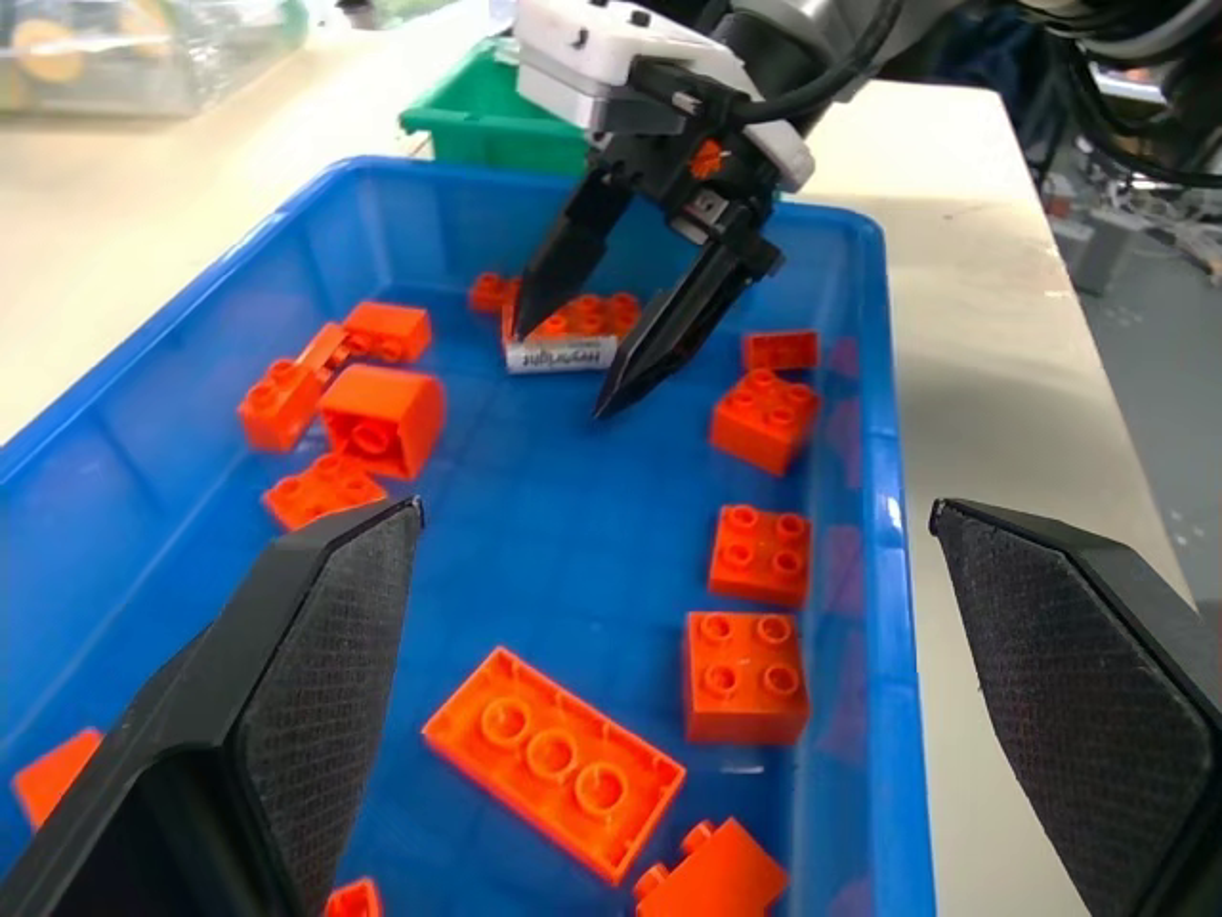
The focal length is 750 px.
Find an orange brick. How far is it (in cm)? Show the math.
Location: (596, 788)
Edges: (457, 693), (651, 828)
Apparent size = sqrt((651 - 457)**2 + (828 - 693)**2) = 236 px
Physical size ~ 5.7 cm
Depth = focal length * physical size / apparent size = 750 * 5.7 / 236 = 18.1 cm
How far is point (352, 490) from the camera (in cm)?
24.4
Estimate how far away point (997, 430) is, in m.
0.300
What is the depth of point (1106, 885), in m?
0.065
